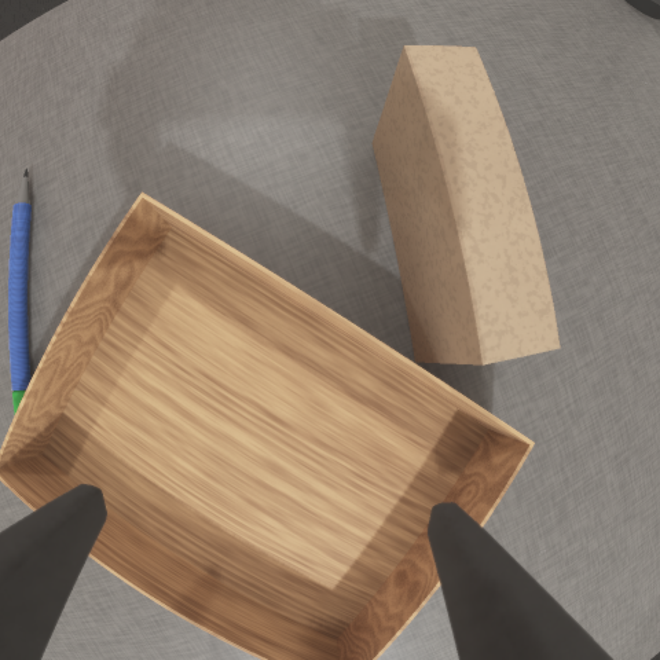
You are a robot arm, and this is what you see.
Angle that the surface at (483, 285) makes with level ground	0 degrees
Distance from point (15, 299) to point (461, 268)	188 mm
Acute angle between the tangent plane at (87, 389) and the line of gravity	90 degrees
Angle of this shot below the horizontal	85 degrees
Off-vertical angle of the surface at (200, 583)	0 degrees
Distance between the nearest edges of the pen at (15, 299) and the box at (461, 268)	170 mm
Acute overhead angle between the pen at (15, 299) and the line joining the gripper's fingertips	83 degrees
